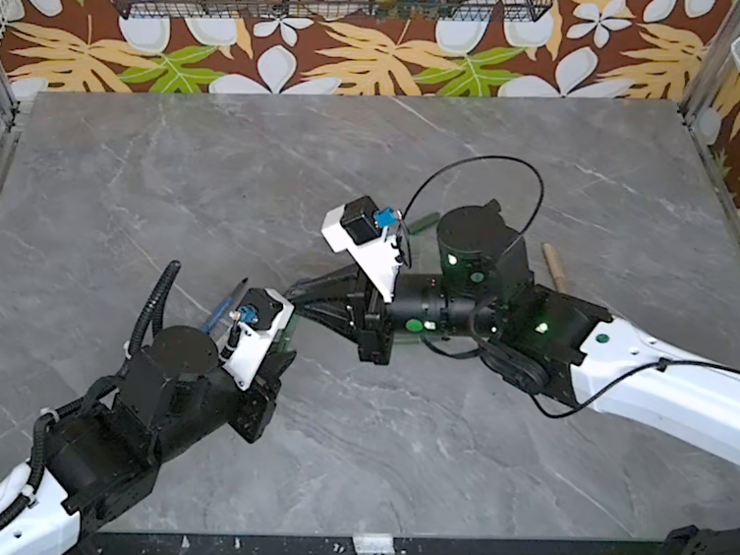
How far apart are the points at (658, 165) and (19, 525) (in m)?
1.035
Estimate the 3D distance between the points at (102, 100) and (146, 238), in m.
0.322
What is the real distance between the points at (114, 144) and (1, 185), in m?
0.185
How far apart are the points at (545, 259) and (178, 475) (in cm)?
57.6
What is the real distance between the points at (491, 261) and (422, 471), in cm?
40.0
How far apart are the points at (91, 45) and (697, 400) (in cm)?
99.1
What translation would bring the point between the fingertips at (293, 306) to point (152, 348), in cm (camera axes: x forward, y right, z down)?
-12.6, -11.1, 1.2
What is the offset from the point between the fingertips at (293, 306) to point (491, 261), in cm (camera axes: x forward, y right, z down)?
-13.9, 16.2, -6.1
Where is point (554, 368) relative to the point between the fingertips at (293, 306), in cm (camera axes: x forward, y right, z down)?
-14.3, 21.1, 2.4
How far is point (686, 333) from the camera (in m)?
0.967
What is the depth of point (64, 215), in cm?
109.6
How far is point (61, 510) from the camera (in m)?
0.530
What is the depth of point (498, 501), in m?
0.836
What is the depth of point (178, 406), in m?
0.594
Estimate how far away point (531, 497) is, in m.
0.837
